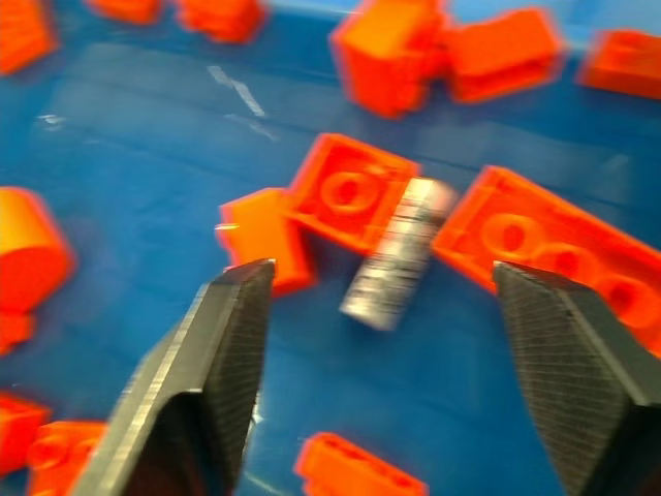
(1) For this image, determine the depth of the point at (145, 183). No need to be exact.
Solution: 16 cm
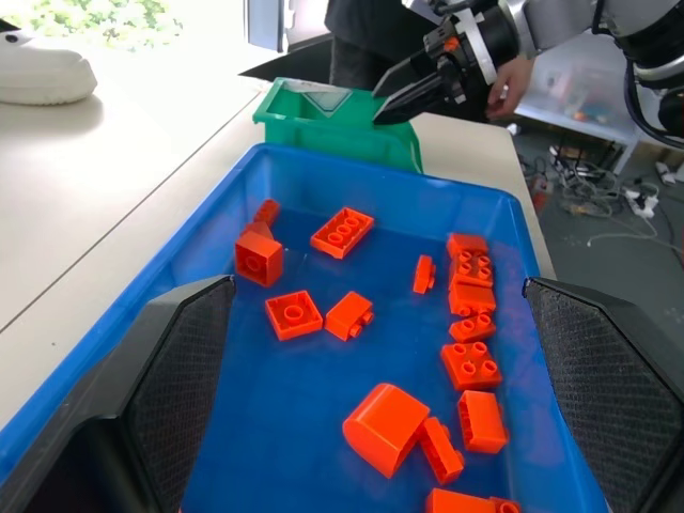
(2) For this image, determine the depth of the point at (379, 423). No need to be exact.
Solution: 21 cm
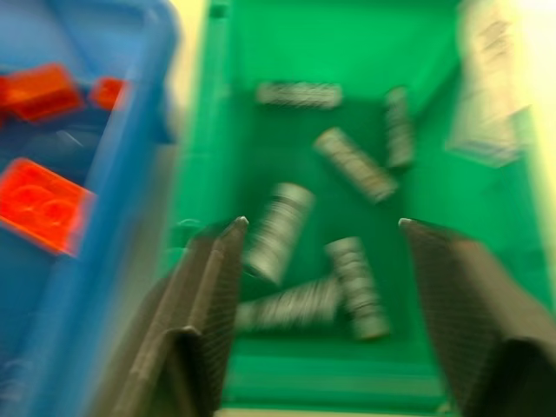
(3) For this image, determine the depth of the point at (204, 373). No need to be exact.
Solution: 6 cm
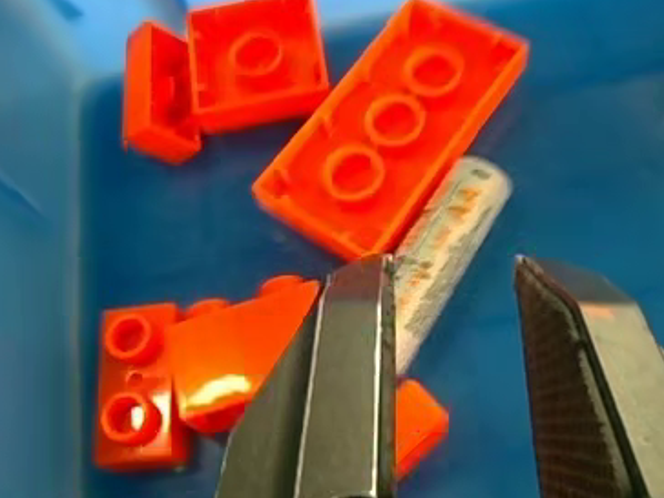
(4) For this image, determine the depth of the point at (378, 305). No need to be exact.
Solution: 8 cm
